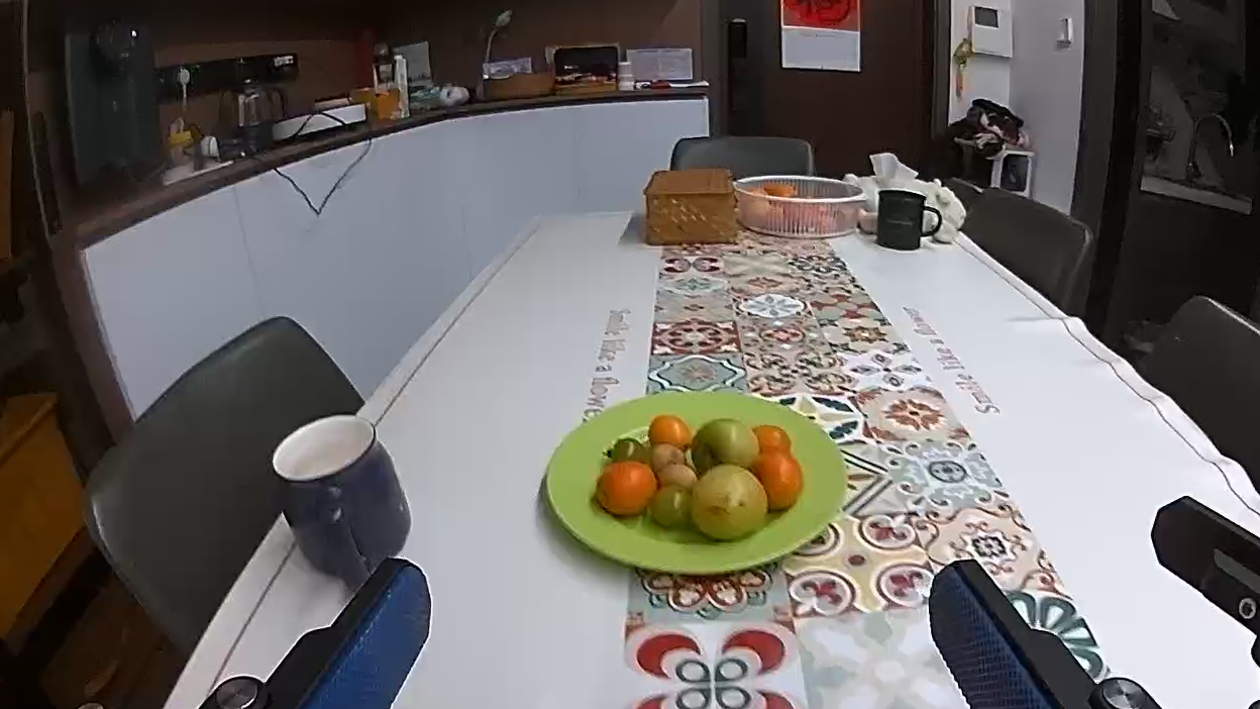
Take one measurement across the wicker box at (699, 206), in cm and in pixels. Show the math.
Physical size ≈ 15.2 cm
Opposite edges: (646, 208), (735, 205)
Size in the image = √((735 - 646)² + (208 - 205)²) = 89 px
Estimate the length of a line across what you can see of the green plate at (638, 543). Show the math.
Physical size ≈ 21.6 cm
Opposite edges: (545, 483), (845, 483)
Size in the image = 845 - 545 = 300 px
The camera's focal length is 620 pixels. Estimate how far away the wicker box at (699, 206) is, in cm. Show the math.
Distance = focal length · physical size / size in the image = 620 · 15.2 / 89 = 105.9 cm
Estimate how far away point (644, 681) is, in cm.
31.3
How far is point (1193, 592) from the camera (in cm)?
31.6
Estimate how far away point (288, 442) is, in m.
0.37
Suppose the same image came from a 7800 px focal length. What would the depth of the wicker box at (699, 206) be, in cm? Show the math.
Distance = focal length · physical size / size in the image = 7800 · 15.2 / 89 = 1332.1 cm
